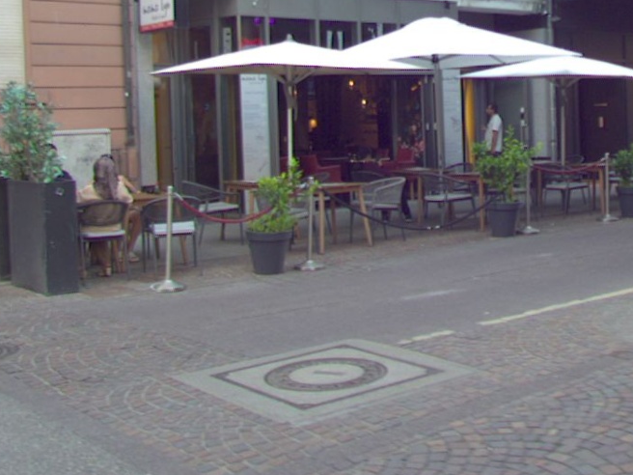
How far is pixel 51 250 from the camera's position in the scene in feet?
30.2

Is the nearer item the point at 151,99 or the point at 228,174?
the point at 151,99

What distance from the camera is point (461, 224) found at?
1363cm

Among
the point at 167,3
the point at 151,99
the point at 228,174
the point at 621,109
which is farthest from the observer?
the point at 621,109

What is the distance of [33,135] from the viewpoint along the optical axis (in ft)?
30.4

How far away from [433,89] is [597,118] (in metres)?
5.30

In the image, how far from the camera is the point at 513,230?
11.9 m

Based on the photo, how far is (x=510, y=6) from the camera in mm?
17352

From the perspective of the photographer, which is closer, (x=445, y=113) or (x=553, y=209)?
(x=553, y=209)

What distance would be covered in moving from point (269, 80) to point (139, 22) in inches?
86.7

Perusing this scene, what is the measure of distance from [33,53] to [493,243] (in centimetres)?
620

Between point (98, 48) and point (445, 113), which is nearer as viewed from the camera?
point (98, 48)

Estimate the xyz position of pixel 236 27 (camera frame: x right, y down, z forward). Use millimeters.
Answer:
(-1248, -3265, 15476)

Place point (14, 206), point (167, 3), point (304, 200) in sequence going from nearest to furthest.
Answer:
point (14, 206)
point (304, 200)
point (167, 3)

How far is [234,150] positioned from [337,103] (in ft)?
28.9

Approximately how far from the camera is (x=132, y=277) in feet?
32.7

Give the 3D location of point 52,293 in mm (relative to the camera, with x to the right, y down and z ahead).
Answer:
(-2338, 464, 9226)

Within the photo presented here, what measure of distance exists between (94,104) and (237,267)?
4016mm

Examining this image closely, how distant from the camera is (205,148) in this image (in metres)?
18.1

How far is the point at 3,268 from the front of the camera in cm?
1006

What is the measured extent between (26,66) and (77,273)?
438 cm

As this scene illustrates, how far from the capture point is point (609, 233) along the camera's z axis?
1205 cm

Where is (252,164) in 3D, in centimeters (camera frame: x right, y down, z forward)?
(-92, -106, 1450)
